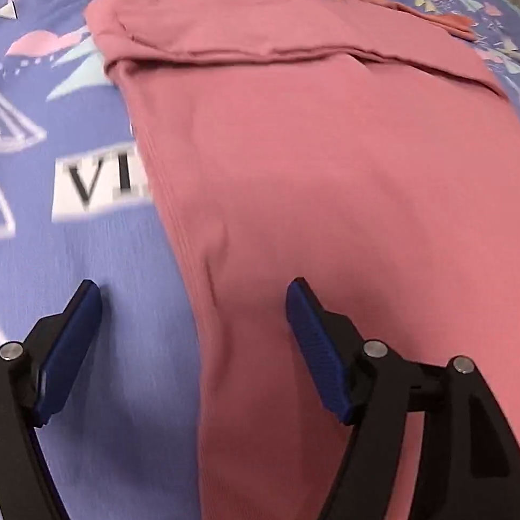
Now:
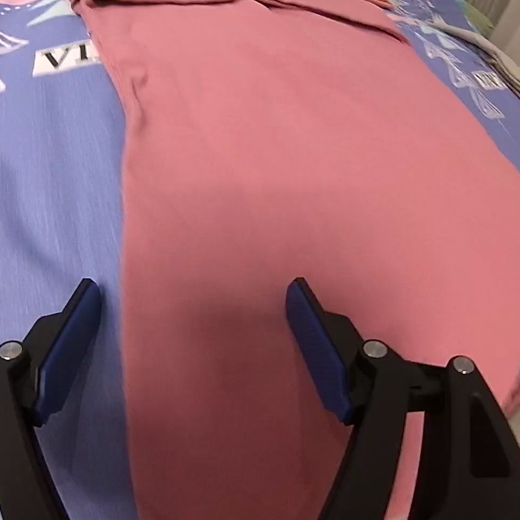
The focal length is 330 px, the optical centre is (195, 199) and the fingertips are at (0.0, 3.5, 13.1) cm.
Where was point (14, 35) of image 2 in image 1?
[29, 117]
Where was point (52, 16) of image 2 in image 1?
[79, 87]
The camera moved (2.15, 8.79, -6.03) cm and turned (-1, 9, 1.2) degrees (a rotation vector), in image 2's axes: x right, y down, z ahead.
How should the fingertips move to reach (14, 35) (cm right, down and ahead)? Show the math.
Match in image 1: (29, 117)
Lens distortion: too large to triangulate
Depth by eye ≈ 22.5 cm
Right of the camera ≈ -15.4 cm
Down from the camera ≈ -14.0 cm
Offset = (right, down, depth) - fingertips = (-15.4, -14.0, 22.5) - (0.0, 3.5, 13.1) = (-15.4, -17.5, 9.4) cm
Between the fingers? no
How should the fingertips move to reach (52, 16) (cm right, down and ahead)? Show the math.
Match in image 1: (79, 87)
Lens distortion: too large to triangulate
Depth by eye ≈ 24.4 cm
Right of the camera ≈ -12.9 cm
Down from the camera ≈ -16.5 cm
Offset = (right, down, depth) - fingertips = (-12.9, -16.5, 24.4) - (0.0, 3.5, 13.1) = (-12.9, -20.0, 11.3) cm
Between the fingers? no
